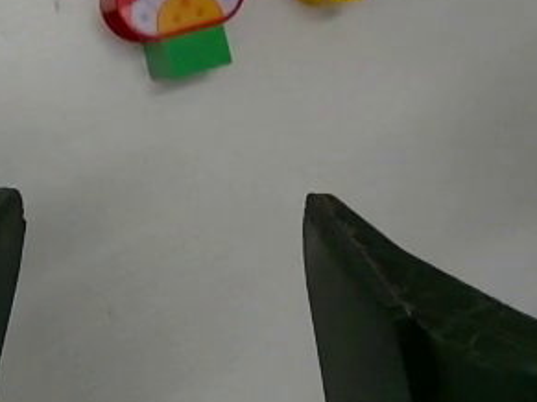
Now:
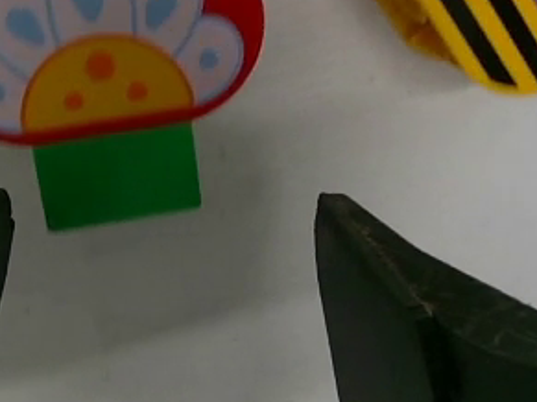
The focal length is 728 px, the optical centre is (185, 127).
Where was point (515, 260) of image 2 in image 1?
[375, 108]
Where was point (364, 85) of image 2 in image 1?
[284, 23]
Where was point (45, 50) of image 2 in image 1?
out of view
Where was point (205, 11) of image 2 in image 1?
out of view
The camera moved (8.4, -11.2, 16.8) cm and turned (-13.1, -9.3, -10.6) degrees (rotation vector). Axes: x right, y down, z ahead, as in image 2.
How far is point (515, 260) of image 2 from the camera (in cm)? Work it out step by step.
In image 1: (375, 108)
Lens distortion: small
With the camera's turn undone = (375, 108) rotated by (13.1, 9.3, 10.6) degrees = (532, -17)
Shift in y = -17 - 260 = -277 px
Pixels from centre = -17 - 127 = -144 px
Depth = (focal length · move down - pixels from centre · move ahead) / shift = (728 · (-11.2) - (-144) · 16.8) / (-277) = (-8153.6 - (-2419.2)) / (-277) = -5734.4 / (-277) = 20.7 cm
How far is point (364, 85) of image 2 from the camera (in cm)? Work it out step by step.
In image 1: (284, 23)
Lens distortion: small
With the camera's turn undone = (284, 23) rotated by (13.1, 9.3, 10.6) degrees = (454, -129)
Shift in y = -129 - 85 = -214 px
Pixels from centre = -129 - 127 = -256 px
Depth = (focal length · move down - pixels from centre · move ahead) / shift = (728 · (-11.2) - (-256) · 16.8) / (-214) = (-8153.6 - (-4300.8)) / (-214) = -3852.8 / (-214) = 18.0 cm
